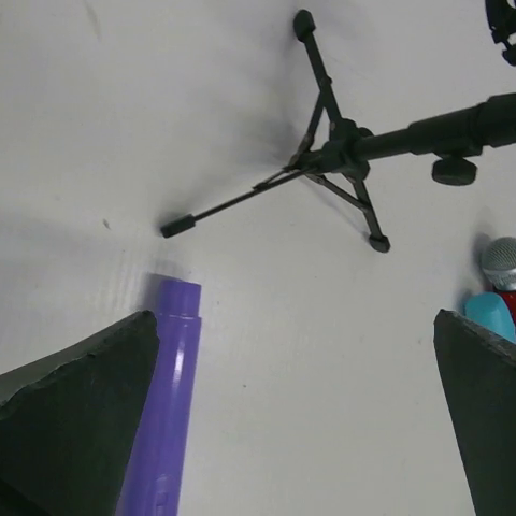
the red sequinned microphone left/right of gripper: Right.
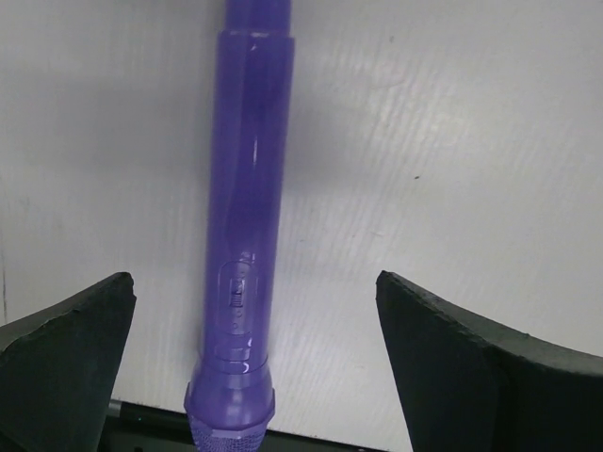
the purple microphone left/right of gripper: Left.
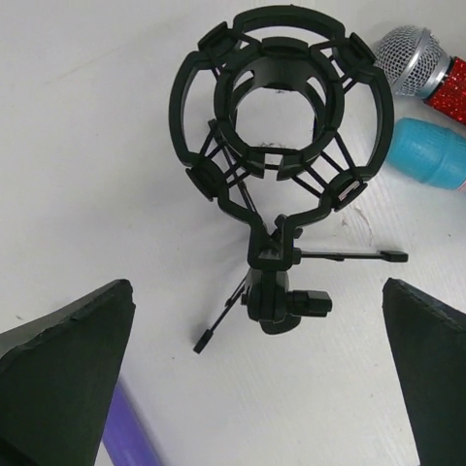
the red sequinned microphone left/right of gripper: Right.
